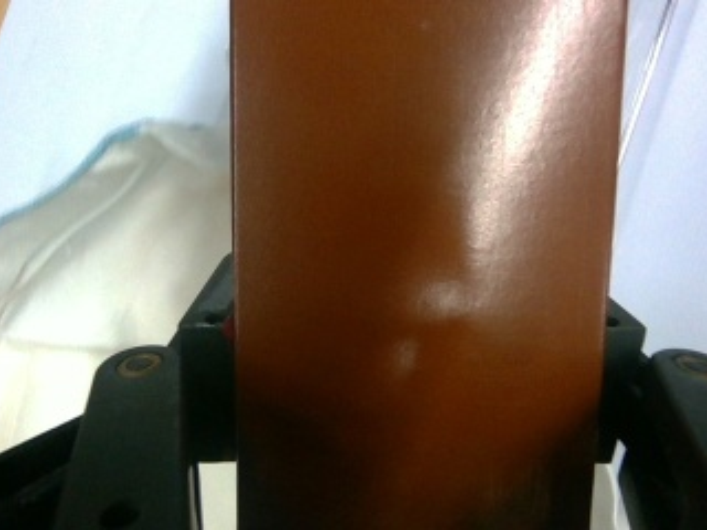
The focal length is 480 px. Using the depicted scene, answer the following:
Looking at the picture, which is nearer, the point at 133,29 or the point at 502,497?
the point at 502,497

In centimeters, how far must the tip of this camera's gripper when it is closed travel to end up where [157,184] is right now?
14.6

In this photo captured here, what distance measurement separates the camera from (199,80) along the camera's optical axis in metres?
0.28

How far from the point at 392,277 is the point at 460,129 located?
0.02m

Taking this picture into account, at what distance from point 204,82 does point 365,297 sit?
0.820ft

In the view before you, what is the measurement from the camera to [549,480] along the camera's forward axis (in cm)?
7.1

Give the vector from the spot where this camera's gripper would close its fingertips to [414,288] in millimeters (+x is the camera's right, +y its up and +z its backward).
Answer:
(1, 4, 46)

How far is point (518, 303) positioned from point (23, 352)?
222 millimetres

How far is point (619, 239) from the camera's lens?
24.8 cm

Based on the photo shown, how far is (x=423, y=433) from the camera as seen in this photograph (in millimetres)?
70

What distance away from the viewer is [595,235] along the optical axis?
67 millimetres

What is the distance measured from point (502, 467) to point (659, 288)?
220mm

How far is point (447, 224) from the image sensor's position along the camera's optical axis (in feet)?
0.22

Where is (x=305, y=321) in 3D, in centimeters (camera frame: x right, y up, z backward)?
(-0.7, -0.8, -6.8)

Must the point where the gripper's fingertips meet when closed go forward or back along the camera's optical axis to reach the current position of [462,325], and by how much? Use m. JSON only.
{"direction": "back", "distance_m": 0.045}

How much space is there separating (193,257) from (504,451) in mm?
195

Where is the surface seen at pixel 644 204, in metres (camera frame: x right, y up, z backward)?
(0.149, 0.031, -0.248)

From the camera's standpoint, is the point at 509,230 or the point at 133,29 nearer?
the point at 509,230

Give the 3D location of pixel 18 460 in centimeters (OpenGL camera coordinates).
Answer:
(-4.5, -2.6, -6.4)

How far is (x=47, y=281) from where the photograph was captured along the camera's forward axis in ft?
0.68

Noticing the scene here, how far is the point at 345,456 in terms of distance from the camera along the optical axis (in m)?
0.07

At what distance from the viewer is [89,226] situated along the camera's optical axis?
20.5cm

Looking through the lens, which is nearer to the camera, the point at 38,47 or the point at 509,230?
the point at 509,230

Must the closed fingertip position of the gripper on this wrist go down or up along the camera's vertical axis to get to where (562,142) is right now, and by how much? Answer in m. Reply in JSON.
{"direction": "up", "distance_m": 0.024}
